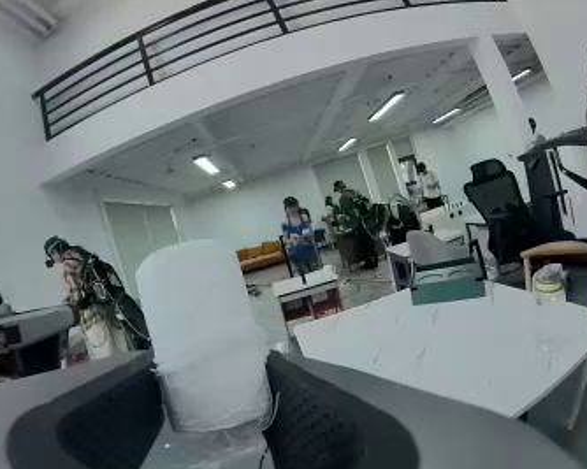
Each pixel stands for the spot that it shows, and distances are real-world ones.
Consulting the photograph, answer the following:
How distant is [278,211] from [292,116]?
2324 mm

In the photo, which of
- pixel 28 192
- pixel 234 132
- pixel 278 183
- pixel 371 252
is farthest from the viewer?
pixel 278 183

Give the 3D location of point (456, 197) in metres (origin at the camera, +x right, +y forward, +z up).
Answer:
(3.984, 6.357, 0.845)

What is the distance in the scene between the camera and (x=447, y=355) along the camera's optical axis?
622 mm

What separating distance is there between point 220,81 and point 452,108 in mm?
6300

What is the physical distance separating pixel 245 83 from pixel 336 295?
2.214 m

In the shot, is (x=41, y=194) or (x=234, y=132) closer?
(x=41, y=194)

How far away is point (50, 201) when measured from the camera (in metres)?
2.208

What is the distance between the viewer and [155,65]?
7.530ft

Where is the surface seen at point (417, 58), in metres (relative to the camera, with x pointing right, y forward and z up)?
(1.813, 3.270, 2.321)

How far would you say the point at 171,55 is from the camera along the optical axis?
2303 millimetres

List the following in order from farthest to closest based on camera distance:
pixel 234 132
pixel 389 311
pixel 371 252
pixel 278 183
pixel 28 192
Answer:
pixel 278 183 → pixel 371 252 → pixel 234 132 → pixel 28 192 → pixel 389 311

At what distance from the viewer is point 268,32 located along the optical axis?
240.1cm

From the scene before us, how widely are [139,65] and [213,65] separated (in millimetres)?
951

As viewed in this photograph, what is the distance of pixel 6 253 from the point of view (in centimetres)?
151.3

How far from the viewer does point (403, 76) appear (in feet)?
12.342

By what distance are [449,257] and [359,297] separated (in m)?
2.186

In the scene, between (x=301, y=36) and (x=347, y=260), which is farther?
(x=347, y=260)

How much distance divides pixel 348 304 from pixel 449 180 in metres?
4.536

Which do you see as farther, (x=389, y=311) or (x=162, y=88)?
(x=162, y=88)

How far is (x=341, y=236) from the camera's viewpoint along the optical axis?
17.023 ft

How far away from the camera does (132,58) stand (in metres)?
2.243

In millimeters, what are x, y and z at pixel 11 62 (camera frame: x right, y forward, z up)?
(-3223, 1660, 2153)
